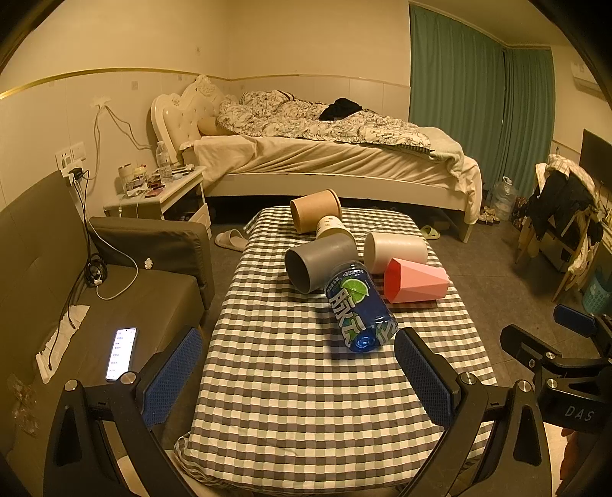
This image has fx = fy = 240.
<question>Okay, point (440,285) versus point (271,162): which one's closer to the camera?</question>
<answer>Point (440,285)</answer>
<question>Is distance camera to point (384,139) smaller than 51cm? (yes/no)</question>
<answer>No</answer>
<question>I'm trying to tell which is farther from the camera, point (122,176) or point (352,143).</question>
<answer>Point (352,143)</answer>
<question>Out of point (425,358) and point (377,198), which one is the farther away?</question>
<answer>Point (377,198)</answer>
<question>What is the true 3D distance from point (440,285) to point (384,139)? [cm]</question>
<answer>Approximately 112cm</answer>
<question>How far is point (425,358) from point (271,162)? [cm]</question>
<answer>Approximately 133cm</answer>
